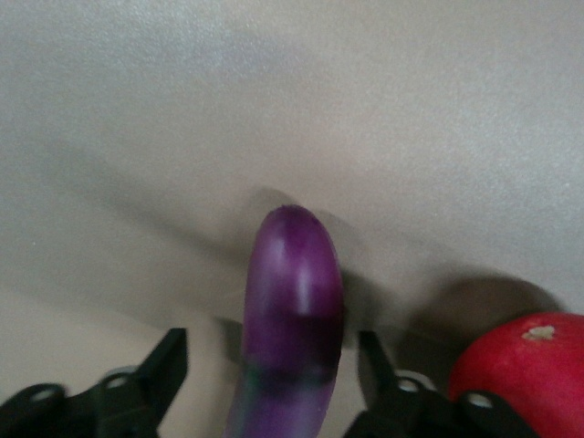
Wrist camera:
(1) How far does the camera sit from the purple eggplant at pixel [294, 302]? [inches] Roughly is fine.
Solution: Its depth is about 5 in.
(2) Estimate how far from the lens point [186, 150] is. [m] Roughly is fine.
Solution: It's about 0.15 m away.
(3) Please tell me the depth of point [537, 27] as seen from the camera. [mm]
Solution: 121 mm.
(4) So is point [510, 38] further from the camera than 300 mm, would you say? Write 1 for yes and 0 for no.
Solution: 0
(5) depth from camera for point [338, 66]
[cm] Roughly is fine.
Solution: I'd say 13 cm.
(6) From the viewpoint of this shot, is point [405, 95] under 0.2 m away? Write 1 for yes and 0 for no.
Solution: 1
